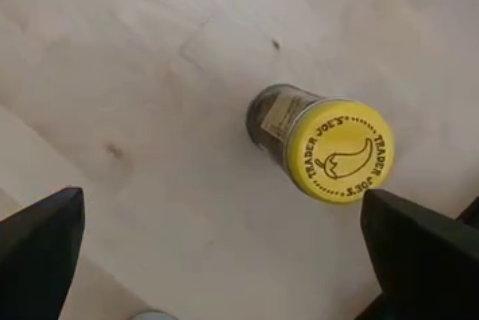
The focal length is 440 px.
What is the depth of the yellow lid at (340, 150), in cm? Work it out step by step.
Physical size ≈ 4.8 cm
Opposite edges: (302, 189), (377, 113)
Apparent size = √((377 − 302)² + (189 − 113)²) = 107 px
Depth = focal length × physical size / apparent size = 440 × 4.8 / 107 = 19.7 cm
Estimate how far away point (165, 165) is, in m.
0.305
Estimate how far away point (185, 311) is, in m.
0.325
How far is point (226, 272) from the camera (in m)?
0.321
